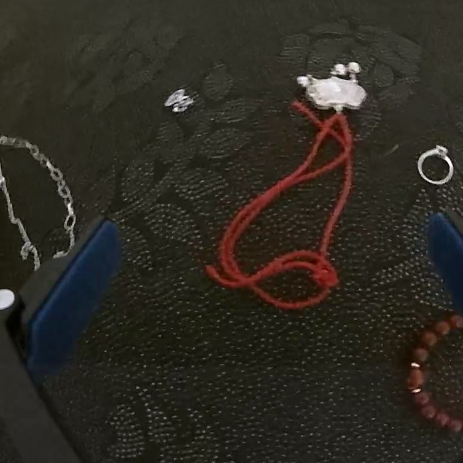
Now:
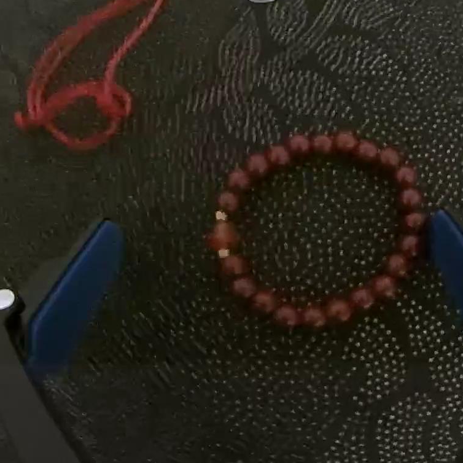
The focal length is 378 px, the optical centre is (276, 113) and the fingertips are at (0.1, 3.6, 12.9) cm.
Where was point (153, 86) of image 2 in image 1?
[351, 256]
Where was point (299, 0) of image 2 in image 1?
[460, 184]
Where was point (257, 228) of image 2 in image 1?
[434, 369]
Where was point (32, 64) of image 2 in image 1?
[211, 210]
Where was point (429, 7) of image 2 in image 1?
out of view
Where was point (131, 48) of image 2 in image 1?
[333, 224]
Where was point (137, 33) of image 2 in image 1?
[338, 209]
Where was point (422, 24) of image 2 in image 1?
out of view
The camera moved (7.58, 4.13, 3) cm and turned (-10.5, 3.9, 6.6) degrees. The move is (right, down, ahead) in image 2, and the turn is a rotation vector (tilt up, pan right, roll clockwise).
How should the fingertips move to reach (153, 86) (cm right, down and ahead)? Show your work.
Match in image 1: (351, 256)
Lens distortion: significant, but it mostly cancels in the depth
Without the rotation = (351, 256) rotated by (10.5, -3.9, -6.6) degrees = (333, 173)
Parallax in x = 333 - 153 = 180 px
Pixels from centre = 333 - 276 = 57 px
Depth = (focal length * move right - pixels from centre * move ahead) / parallax = (378 * 7.58 - 57 * 3) / 180 = (2865.24 - 171) / 180 = 2694.24 / 180 = 15.0 cm
Right of the camera ~ -5.1 cm
Down from the camera ~ -1.1 cm
Offset = (right, down, depth) - fingertips = (-5.1, -1.1, 15.0) - (0.1, 3.6, 12.9) = (-5.2, -4.7, 2.1) cm
Is that point where the fingertips would close? no
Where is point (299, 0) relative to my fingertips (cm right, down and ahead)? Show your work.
Match in image 1: (460, 184)
Lens distortion: too large to triangulate
Estimated depth ~ 15.7 cm
Right of the camera ~ 1.0 cm
Down from the camera ~ -4.9 cm
Offset = (right, down, depth) - fingertips = (1.0, -4.9, 15.7) - (0.1, 3.6, 12.9) = (0.9, -8.5, 2.8) cm
Is that point where the fingertips would close? no
